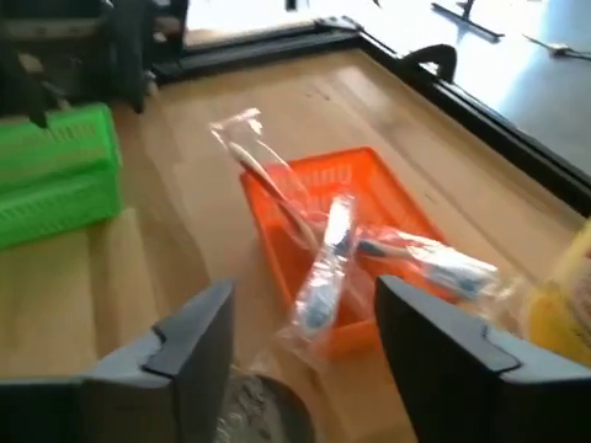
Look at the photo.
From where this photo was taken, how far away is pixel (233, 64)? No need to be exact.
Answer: It's 54 cm away.
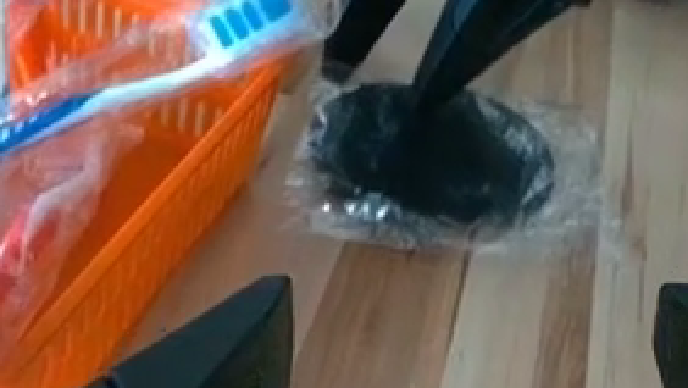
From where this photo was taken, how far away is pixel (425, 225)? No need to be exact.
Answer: It's 28 cm away.
